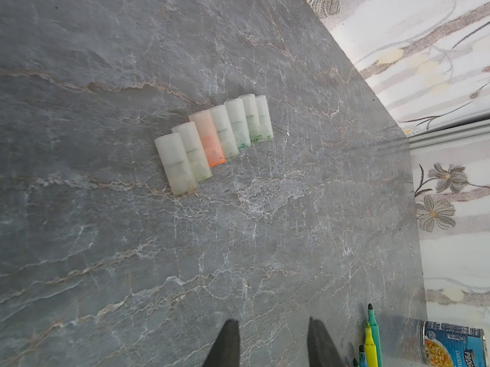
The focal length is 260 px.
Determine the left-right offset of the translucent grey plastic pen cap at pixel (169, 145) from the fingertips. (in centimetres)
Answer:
Left: 6.1 centimetres
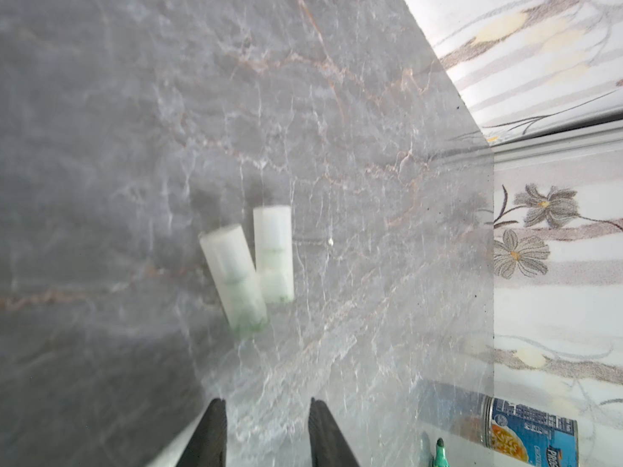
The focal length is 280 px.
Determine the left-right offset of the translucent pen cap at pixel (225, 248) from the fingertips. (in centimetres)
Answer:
Left: 1.3 centimetres
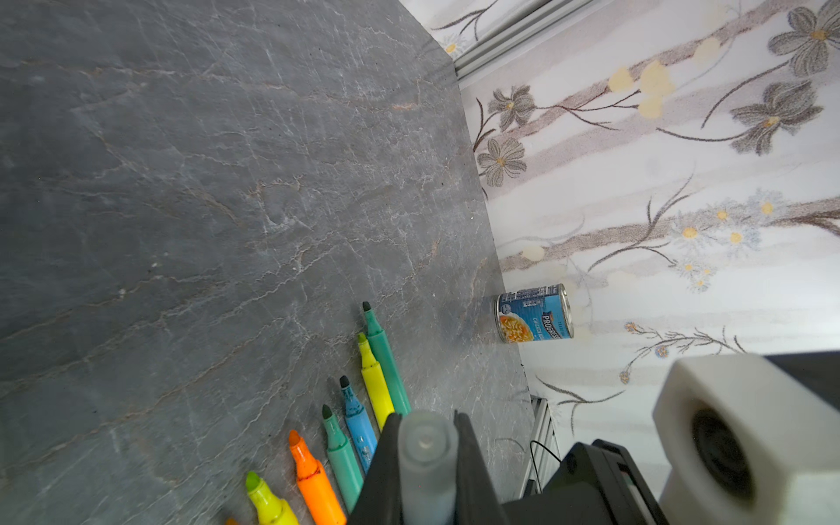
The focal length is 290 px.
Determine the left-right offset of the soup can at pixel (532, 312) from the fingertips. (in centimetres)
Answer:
Right: 17.0 centimetres
